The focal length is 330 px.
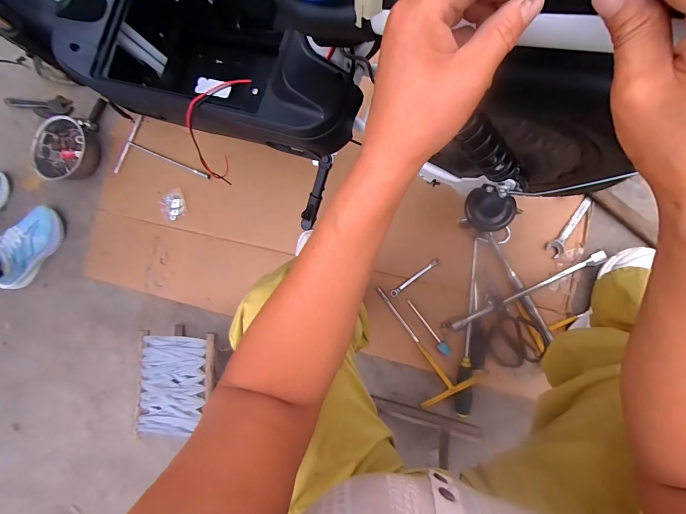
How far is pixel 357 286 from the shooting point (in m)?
0.256

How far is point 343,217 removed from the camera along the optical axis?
0.742ft

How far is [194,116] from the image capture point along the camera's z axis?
533mm

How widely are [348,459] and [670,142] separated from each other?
1.232 ft

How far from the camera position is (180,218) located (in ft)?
3.013

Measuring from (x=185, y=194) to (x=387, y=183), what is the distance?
86.4cm

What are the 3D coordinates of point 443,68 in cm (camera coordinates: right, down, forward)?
(5.5, -10.3, 18.0)

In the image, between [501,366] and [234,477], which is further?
[501,366]

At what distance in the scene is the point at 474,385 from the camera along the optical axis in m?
0.733

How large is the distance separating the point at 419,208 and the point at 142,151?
2.659 feet

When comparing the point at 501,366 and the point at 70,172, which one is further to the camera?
the point at 70,172

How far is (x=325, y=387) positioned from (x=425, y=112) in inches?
8.86

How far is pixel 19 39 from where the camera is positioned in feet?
2.144

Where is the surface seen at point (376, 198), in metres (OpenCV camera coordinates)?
(0.022, -0.038, 0.217)

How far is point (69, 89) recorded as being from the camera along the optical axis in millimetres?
1090

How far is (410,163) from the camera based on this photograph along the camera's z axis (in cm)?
20.6

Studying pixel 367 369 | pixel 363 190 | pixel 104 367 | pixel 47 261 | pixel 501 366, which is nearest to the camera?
pixel 363 190

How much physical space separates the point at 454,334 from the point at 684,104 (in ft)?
2.173

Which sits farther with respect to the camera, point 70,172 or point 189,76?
point 70,172

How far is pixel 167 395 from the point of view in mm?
733

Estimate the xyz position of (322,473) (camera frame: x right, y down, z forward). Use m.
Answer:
(-0.021, 0.228, 0.350)

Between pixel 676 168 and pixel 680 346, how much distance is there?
121 millimetres

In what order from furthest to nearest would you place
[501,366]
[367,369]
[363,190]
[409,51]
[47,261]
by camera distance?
[47,261], [367,369], [501,366], [363,190], [409,51]
